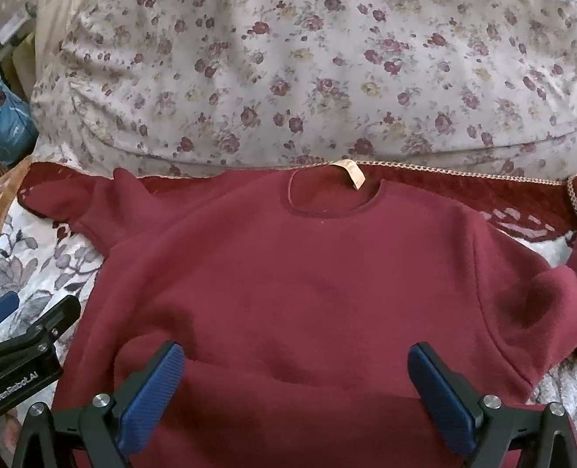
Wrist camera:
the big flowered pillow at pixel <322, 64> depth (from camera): 12 inches
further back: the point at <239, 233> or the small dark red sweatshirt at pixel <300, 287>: the point at <239, 233>
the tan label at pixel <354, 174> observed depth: 11 inches
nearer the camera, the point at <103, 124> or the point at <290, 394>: the point at <290, 394>
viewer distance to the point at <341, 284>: 7 inches
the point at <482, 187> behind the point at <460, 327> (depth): 6 inches
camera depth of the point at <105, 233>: 10 inches
